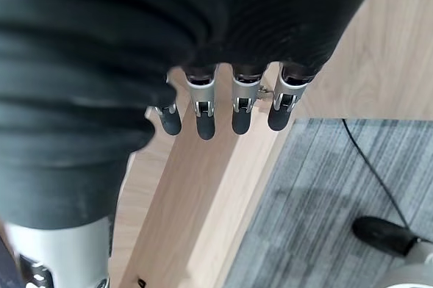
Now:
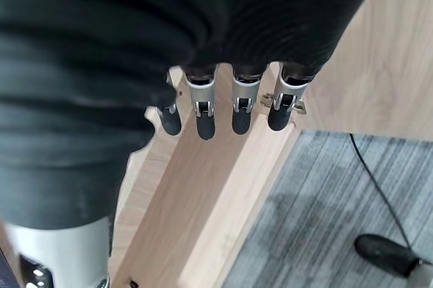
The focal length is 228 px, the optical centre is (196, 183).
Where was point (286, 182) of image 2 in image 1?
[282, 172]
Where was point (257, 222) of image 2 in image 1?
[256, 214]
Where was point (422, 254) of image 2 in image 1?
[420, 233]
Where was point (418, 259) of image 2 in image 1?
[416, 238]
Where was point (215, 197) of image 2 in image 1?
[212, 191]
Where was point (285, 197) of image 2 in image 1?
[282, 187]
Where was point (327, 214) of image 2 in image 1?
[324, 201]
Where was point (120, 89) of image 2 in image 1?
on the gripper
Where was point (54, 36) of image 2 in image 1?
on the gripper
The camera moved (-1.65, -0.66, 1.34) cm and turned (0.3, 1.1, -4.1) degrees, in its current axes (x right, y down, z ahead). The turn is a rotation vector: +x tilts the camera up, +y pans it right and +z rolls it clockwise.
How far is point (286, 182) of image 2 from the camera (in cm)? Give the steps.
Same point in image 1: (282, 172)
Lens distortion: small
Corrected for the turn = (282, 172) rotated by (-0.3, -1.1, 4.1) degrees = (278, 179)
Shift in x = 278 − 286 = -8 px, too small to triangulate
Depth ≈ 53.3 cm
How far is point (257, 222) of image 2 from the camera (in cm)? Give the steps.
Same point in image 1: (256, 214)
Lens distortion: small
Corrected for the turn = (256, 214) rotated by (-0.3, -1.1, 4.1) degrees = (249, 219)
Shift in x = 249 − 257 = -8 px, too small to triangulate
Depth ≈ 54.0 cm
